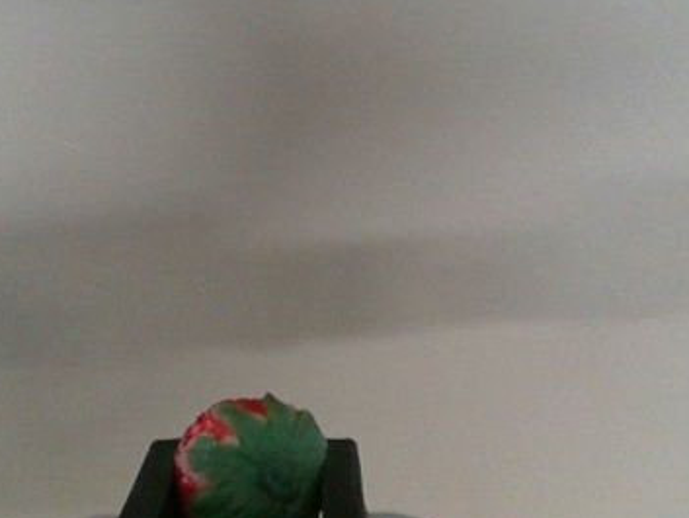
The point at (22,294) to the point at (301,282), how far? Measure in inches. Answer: Somewhere around 3.4 inches.
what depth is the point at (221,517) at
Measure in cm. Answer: It's 14.1 centimeters away.
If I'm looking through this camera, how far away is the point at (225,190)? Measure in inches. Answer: The depth is 8.1 inches.
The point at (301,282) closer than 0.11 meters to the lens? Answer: no
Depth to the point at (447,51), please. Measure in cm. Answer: About 18.1 centimeters from the camera.
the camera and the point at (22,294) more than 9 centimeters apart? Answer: yes
